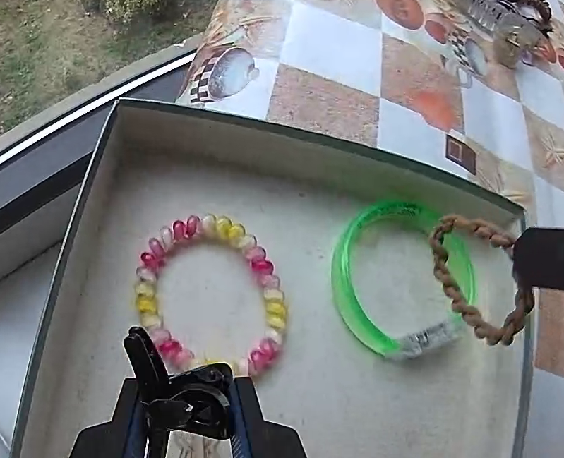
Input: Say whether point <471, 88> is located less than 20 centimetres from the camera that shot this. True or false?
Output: false
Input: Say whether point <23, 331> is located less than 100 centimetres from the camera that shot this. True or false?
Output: true
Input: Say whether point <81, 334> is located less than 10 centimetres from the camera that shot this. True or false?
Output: false
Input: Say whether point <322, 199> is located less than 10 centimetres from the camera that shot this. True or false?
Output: false
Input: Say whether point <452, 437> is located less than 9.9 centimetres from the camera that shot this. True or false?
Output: false
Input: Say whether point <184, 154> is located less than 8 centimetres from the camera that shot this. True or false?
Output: false
